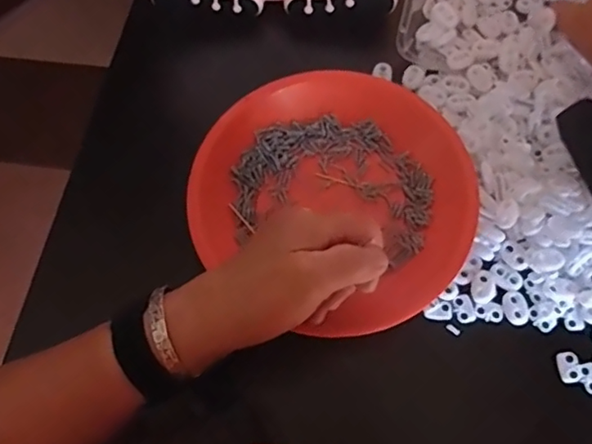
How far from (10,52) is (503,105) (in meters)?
1.564

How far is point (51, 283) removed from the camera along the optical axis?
537 mm

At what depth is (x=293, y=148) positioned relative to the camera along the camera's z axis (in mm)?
432

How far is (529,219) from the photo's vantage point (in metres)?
0.380

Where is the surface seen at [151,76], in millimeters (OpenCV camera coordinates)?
(-130, -132, 512)

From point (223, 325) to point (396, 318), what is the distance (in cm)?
12.4

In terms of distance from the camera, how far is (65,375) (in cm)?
31.1

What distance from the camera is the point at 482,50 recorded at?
0.440 metres

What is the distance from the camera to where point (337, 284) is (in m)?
0.299

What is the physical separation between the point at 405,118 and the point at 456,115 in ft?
0.140

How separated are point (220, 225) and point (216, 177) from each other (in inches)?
1.46

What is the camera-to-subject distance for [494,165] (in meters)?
0.402

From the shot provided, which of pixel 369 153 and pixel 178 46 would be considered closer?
pixel 369 153

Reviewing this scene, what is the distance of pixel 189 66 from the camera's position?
523 millimetres

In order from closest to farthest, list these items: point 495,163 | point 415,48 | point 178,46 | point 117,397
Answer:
1. point 117,397
2. point 495,163
3. point 415,48
4. point 178,46

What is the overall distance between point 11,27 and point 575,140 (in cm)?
156.6

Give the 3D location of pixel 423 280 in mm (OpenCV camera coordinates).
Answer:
(84, 39, 374)

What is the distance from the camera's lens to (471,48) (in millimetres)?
442

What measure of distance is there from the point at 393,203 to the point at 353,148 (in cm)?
5.4

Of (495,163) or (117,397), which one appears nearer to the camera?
(117,397)

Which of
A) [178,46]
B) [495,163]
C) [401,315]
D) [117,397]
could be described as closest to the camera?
[117,397]

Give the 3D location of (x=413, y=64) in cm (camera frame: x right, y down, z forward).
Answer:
(9.3, -12.4, 44.8)
